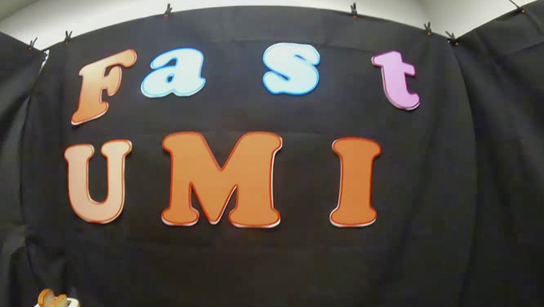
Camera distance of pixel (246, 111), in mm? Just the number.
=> 824
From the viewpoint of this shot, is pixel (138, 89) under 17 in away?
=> No.
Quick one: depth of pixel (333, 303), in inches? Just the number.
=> 28
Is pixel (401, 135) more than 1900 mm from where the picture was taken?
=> No.
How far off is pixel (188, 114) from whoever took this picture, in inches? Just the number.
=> 32
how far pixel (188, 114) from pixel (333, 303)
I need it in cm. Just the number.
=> 84
